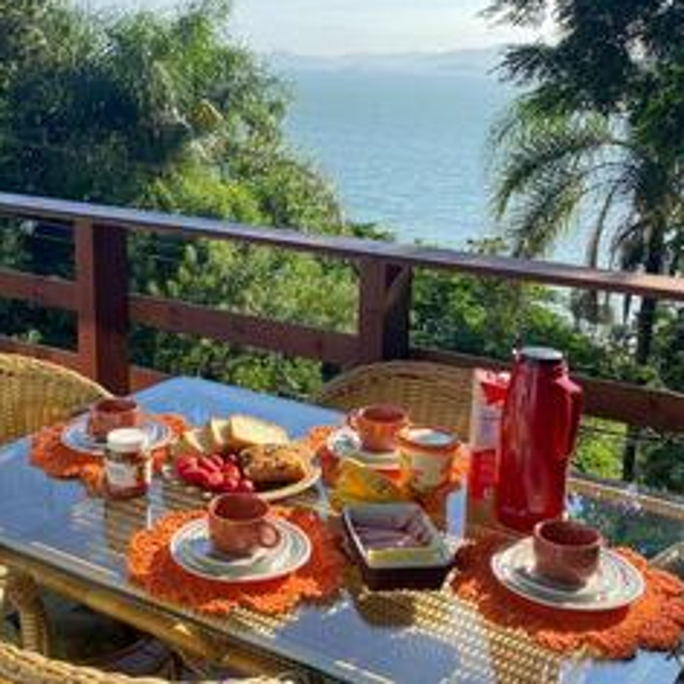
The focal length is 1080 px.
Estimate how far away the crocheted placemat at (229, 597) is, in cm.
142.6
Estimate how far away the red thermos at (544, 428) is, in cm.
155.4
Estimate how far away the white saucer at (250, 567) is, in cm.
146.1
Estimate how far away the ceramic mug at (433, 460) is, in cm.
168.1
